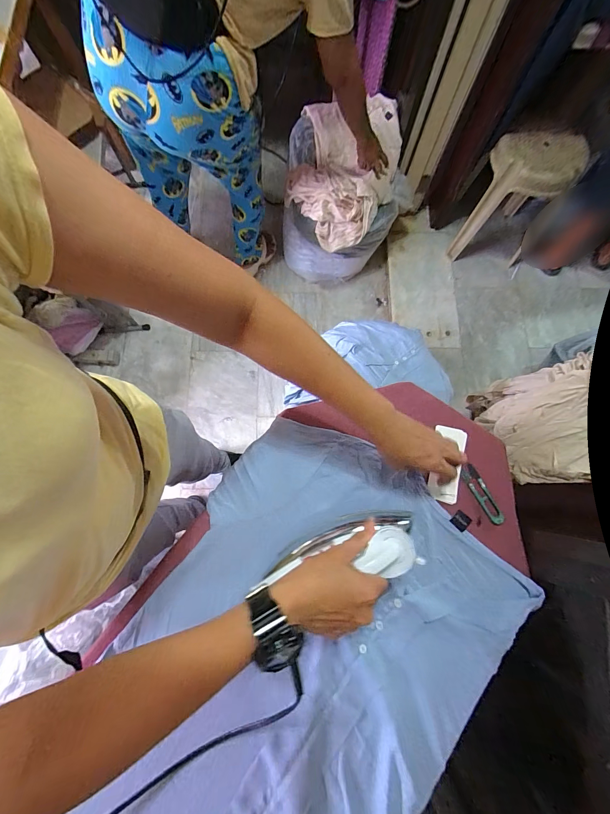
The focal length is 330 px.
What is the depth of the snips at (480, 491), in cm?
51.3
